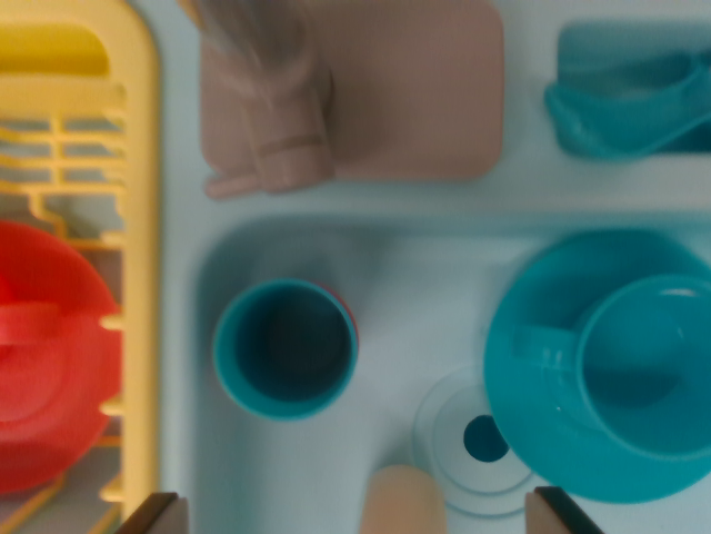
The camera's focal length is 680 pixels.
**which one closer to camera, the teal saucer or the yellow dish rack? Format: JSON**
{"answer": "yellow dish rack"}

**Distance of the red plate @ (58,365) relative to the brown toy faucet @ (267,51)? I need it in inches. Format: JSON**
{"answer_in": 6.6}

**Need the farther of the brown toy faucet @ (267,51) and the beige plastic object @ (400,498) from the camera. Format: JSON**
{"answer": "beige plastic object"}

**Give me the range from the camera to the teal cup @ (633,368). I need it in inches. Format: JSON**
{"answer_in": 10.1}

